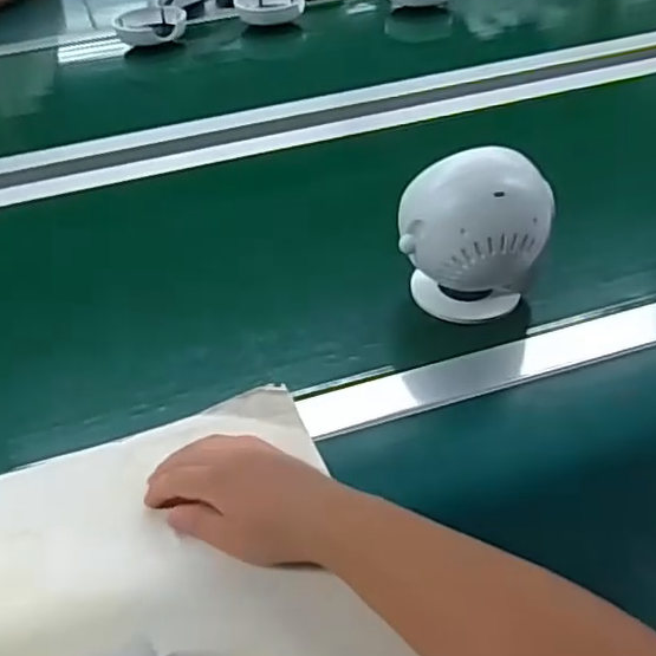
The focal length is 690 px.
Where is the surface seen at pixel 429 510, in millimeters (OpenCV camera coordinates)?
(71, 127, 480)

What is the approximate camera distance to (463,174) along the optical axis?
0.525 metres

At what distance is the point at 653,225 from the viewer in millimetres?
1263

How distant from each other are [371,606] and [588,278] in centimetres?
105.1

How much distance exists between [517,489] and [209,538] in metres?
0.225

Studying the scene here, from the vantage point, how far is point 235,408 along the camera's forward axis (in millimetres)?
504

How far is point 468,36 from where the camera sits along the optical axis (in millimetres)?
1454

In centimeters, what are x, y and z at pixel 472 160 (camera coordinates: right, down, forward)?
(10.8, -12.6, 53.0)

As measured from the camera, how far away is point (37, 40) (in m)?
1.436

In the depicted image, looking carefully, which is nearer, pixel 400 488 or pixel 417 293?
pixel 400 488

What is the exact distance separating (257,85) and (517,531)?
96.7 centimetres

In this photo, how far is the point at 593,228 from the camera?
124.2cm

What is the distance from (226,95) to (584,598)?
1075mm

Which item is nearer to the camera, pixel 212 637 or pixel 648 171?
pixel 212 637

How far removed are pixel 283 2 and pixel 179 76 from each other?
0.217 metres

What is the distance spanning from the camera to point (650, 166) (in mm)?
1190

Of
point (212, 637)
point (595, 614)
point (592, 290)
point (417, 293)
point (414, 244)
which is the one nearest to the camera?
point (595, 614)

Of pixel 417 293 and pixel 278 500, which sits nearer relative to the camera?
pixel 278 500

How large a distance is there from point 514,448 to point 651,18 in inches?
73.49

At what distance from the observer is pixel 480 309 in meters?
0.595

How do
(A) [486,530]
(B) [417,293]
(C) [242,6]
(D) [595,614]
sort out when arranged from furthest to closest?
(C) [242,6] > (B) [417,293] > (A) [486,530] > (D) [595,614]

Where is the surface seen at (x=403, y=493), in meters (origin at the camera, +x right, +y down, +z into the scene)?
(0.053, 0.117, 0.484)

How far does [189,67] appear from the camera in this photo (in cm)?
117.0
